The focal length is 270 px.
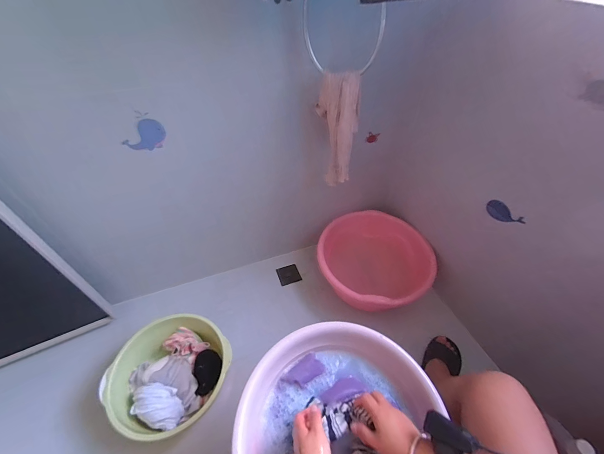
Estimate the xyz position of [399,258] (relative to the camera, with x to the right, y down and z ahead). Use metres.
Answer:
(0.418, 0.135, 1.177)

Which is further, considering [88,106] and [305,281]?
[305,281]

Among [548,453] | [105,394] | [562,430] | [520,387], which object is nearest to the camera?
[548,453]

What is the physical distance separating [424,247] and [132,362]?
1177mm

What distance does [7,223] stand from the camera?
66.6 cm

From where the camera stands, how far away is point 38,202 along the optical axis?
0.77 m

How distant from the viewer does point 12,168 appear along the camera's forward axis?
2.283 ft

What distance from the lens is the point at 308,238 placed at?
4.206ft

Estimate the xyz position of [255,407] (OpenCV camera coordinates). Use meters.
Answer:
(-0.096, 0.372, 0.568)

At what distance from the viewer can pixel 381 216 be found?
3.942ft

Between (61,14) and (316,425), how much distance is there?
1.02 metres

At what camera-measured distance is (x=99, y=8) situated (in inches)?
26.06

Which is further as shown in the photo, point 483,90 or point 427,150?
point 427,150

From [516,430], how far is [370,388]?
0.873ft

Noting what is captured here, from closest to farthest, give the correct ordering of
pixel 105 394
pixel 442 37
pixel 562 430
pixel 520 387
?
pixel 520 387, pixel 562 430, pixel 105 394, pixel 442 37

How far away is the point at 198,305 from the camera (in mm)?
1061

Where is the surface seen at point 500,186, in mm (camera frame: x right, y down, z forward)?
(723, -146, 999)

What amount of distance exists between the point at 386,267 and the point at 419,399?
631 mm

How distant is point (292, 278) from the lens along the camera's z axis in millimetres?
1261

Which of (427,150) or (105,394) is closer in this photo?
(105,394)

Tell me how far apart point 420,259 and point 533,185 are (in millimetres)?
456

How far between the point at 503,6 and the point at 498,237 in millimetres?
714

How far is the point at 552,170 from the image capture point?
0.83m
